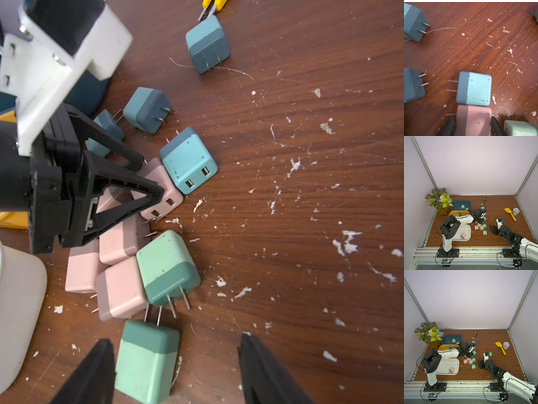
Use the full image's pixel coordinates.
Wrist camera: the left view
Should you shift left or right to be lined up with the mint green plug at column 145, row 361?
Left!
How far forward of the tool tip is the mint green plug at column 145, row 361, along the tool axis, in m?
0.051 meters along the approach axis.
